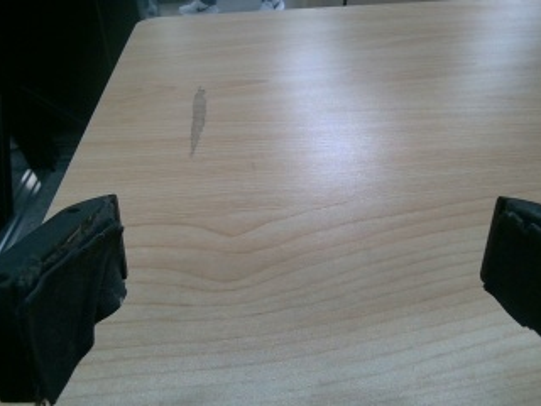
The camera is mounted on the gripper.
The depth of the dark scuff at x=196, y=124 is 9.6 in.
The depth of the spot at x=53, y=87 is 46.1 in.
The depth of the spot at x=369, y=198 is 7.3 in.
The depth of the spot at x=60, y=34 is 42.1 in.
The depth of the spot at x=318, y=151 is 8.5 in.
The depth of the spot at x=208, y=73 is 11.9 in.
